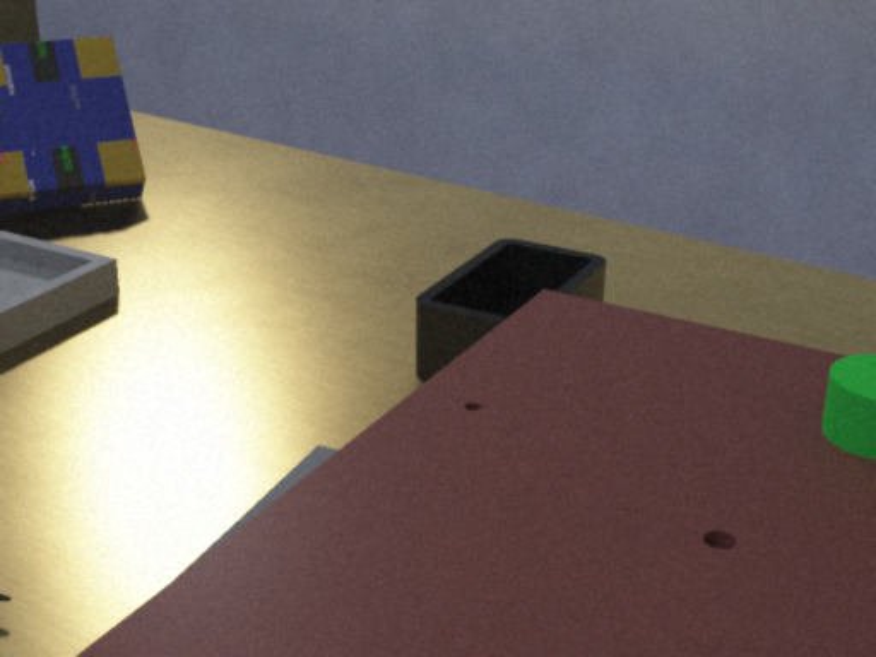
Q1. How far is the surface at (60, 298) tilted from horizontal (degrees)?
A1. Approx. 90 degrees

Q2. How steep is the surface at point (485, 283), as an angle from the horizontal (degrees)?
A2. Approx. 90 degrees

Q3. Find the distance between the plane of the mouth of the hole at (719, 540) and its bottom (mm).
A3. Approx. 4 mm

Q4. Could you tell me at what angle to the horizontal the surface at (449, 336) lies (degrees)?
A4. Approx. 90 degrees

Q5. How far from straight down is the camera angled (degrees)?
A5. Approx. 66 degrees

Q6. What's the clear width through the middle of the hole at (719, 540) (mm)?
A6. Approx. 7 mm

